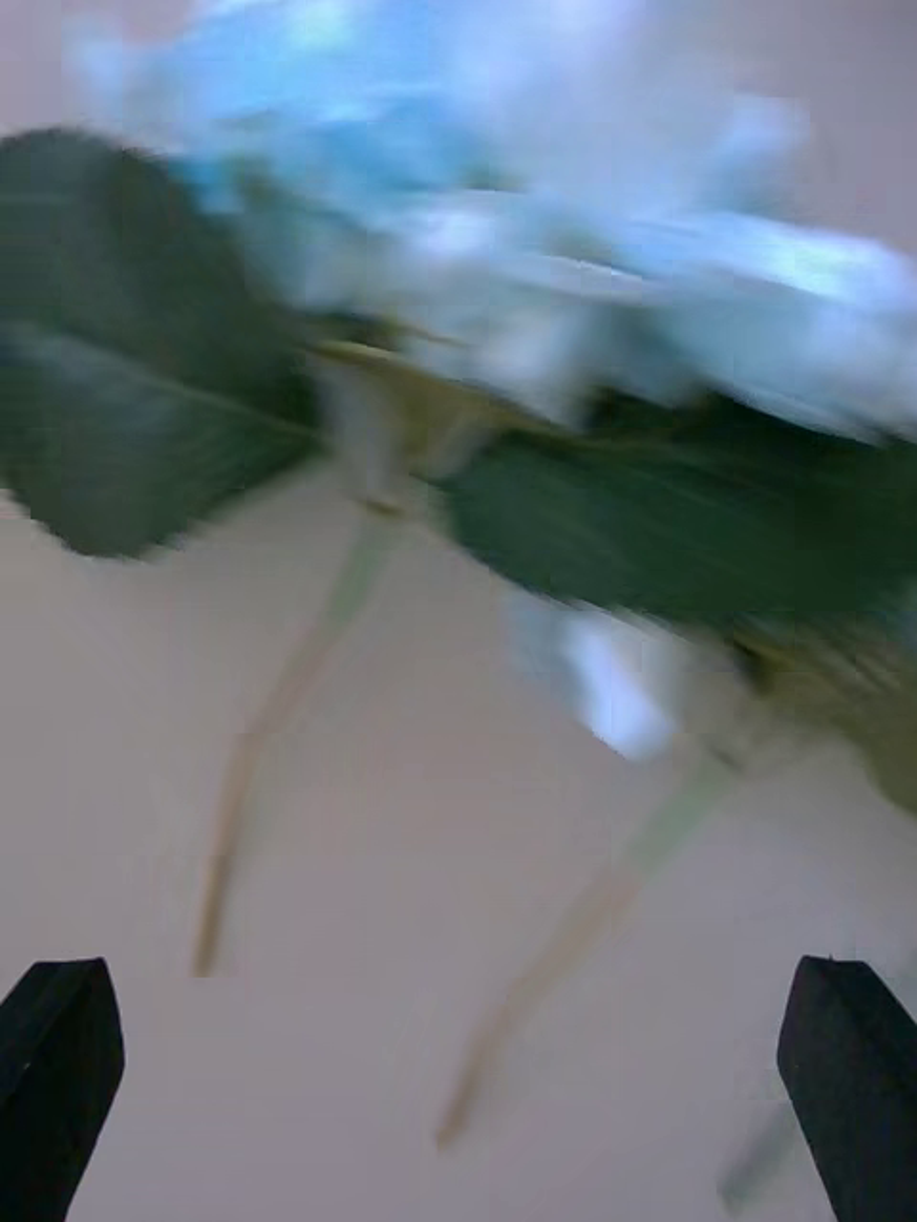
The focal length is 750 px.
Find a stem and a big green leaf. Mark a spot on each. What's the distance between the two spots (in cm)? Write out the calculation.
Stem: at (358, 575), depth ≈ 21.8 cm
Big green leaf: at (138, 371), depth ≈ 15.9 cm
Offset in the image plane ≈ 5.7 cm
Depth offset = 21.8 − 15.9 = 5.9 cm
Total distance = √(offset in the image plane² + depth offset²) = √(5.7² + 5.9²) = 8.2 cm
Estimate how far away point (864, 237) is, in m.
0.21
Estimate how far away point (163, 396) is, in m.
0.16
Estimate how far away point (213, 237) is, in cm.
15.8
